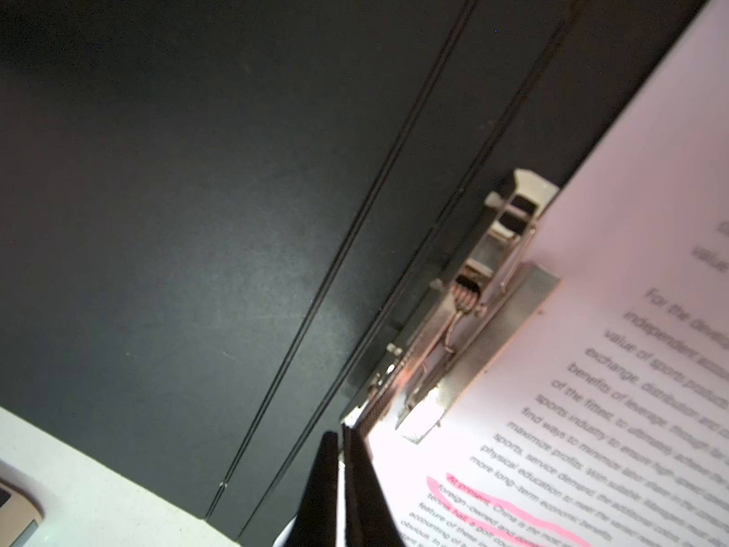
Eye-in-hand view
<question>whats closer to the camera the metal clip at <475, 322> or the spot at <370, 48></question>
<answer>The spot at <370, 48></answer>
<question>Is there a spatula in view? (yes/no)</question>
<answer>No</answer>
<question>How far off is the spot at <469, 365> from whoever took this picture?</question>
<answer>About 100mm</answer>
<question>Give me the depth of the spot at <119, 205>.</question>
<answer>About 95mm</answer>
